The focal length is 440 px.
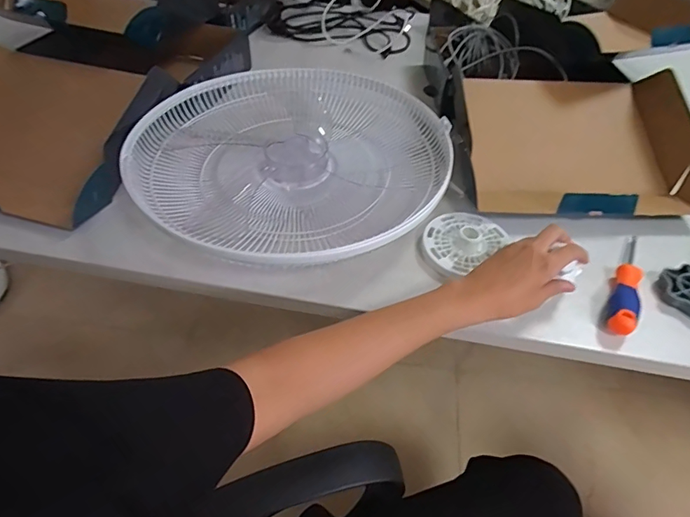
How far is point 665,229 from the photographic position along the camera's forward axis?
24.58 inches

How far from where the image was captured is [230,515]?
433 millimetres

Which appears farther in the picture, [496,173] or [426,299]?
[496,173]

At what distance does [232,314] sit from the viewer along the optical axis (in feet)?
5.19

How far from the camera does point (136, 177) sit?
617mm

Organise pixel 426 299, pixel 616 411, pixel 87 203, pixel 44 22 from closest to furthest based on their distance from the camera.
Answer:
pixel 426 299 → pixel 87 203 → pixel 44 22 → pixel 616 411

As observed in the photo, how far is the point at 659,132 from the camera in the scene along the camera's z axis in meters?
0.71

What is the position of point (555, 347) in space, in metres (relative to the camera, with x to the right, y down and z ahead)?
(0.243, 0.102, 0.509)

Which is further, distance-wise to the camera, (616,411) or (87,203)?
(616,411)

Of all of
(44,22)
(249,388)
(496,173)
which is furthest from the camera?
(44,22)

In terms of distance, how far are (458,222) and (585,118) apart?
35.9 centimetres

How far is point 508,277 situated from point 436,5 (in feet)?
3.11

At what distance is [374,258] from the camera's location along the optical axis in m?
0.59

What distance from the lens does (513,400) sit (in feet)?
4.24

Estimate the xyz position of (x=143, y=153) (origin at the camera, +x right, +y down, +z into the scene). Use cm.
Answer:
(-29.1, -15.2, 64.7)

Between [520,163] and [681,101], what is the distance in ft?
0.91

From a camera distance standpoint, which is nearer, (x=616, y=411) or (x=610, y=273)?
(x=610, y=273)

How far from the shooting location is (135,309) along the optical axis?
1.53 metres

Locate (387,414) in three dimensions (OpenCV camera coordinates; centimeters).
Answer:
(10.9, 39.4, 113.3)

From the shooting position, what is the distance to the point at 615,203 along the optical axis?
607 mm

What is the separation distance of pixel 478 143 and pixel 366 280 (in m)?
0.29

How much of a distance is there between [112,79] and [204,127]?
7.91 inches

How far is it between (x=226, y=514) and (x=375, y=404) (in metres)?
0.75
